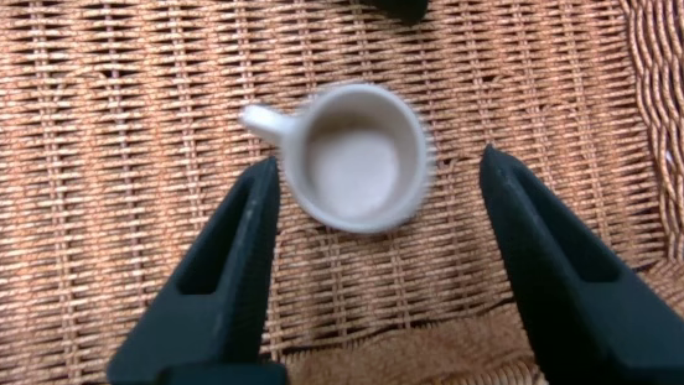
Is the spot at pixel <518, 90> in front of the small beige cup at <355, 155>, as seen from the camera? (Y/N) N.
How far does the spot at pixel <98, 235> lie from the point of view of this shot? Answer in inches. 6.5 inches.
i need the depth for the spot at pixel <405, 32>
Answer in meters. 0.194 meters.
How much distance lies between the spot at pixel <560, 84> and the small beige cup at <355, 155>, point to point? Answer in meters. 0.123 meters.
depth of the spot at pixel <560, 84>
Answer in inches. 8.2 inches.
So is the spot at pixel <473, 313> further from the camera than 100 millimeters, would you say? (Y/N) Y.
